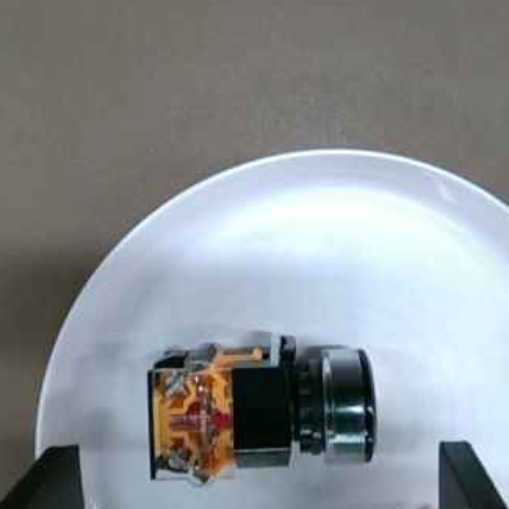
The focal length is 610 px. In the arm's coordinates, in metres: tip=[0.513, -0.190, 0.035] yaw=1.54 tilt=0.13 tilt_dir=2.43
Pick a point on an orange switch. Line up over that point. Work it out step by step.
Orange switch: at (260, 414)
Spot straight below the gripper: (257, 436)
Error right in the picture ≈ 0.002 m
Error up in the picture ≈ 0.006 m
Picture right, in the arm's axes = (cos(yaw), sin(yaw)) = (cos(1.54), sin(1.54)) = (0.031, 1.000)
Picture up, in the arm's axes = (-sin(yaw), cos(yaw)) = (-1.000, 0.031)
Move = error right * picture right + error up * picture up = 0.002 * (0.031, 1.000) + 0.006 * (-1.000, 0.031) = (-0.006, 0.002) m
Goal = tip + move = (0.513, -0.190) + (-0.006, 0.002) = (0.507, -0.188) m
Length of the move = sqrt((-0.006)^2 + 0.002^2) = 0.006 m
Lined up to begin with (within 0.02 m)? 0.006 < 0.02, so yes
